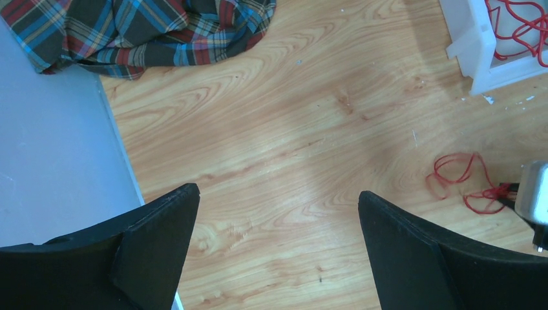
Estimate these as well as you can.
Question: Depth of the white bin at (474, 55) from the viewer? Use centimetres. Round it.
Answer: 28 centimetres

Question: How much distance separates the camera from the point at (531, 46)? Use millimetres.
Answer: 309 millimetres

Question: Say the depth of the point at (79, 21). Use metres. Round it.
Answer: 0.35 metres

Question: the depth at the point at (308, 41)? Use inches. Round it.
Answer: 14 inches

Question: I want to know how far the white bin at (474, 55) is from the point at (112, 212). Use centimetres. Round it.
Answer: 49 centimetres

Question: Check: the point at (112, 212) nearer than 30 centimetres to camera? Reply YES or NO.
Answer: NO

